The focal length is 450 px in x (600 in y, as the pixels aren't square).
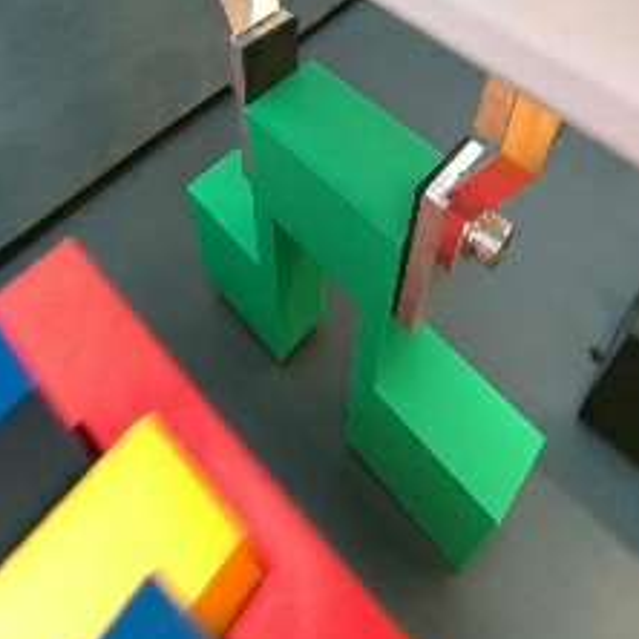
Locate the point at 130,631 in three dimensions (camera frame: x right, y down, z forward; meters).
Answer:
(-0.028, 0.035, 0.067)

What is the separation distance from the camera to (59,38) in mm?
263

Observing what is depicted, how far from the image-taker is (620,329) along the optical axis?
0.698ft

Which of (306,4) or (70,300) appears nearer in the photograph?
(70,300)

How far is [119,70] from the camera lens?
282 mm

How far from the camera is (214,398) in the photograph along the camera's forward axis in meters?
0.212

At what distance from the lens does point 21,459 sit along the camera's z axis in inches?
3.70

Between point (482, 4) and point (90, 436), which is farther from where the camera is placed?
point (90, 436)

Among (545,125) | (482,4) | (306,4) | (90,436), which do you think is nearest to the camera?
(482,4)

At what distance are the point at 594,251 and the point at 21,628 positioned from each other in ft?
0.909

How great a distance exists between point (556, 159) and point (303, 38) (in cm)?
20.8

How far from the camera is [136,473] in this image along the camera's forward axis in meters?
0.108

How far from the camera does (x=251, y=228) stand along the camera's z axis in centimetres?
20.4

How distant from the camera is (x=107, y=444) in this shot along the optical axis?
0.464 feet

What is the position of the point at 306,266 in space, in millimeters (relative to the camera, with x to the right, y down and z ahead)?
(-6, -18, 206)

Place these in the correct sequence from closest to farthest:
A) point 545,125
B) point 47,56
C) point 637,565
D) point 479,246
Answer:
1. point 545,125
2. point 479,246
3. point 637,565
4. point 47,56

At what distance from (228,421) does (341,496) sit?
0.187 ft

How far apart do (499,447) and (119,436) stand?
12.9cm

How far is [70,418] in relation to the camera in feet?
0.478

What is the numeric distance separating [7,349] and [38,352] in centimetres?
7.5

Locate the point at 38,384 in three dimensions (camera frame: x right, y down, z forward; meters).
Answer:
(-0.058, 0.010, 0.091)

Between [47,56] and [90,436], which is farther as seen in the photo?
[47,56]

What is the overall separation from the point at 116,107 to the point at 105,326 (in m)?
0.166
